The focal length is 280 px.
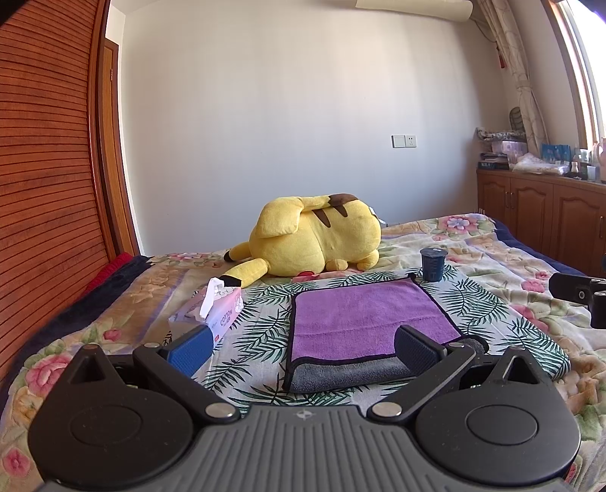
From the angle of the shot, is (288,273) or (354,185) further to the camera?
(354,185)

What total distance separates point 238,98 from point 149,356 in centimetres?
183.6

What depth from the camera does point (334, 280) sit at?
68.0 cm

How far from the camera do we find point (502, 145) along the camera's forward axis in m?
1.403

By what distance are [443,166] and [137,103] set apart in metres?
2.174

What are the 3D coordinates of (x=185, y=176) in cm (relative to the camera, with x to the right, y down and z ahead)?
(-79.2, -56.1, 167.6)

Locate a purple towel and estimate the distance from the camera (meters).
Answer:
(363,316), 0.499 meters

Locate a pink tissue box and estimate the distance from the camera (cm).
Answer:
[216,312], 46.9 cm

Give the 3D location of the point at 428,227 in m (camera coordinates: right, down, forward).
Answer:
(0.491, -0.139, 1.050)

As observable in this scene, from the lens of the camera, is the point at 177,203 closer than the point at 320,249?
No

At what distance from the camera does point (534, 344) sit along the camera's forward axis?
32.7 cm

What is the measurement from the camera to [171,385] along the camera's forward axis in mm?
68

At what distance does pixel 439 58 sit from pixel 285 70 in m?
1.106

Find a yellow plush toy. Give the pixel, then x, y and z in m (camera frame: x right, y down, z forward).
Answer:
(314, 238), at (0.024, -0.064, 0.776)

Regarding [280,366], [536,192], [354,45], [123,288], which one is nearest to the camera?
[280,366]

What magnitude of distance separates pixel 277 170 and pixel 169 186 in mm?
742

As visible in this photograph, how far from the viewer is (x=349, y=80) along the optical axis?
4.978 ft

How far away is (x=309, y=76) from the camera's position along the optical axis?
1.504 meters

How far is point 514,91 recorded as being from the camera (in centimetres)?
136.8

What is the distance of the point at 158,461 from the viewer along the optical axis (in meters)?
0.039
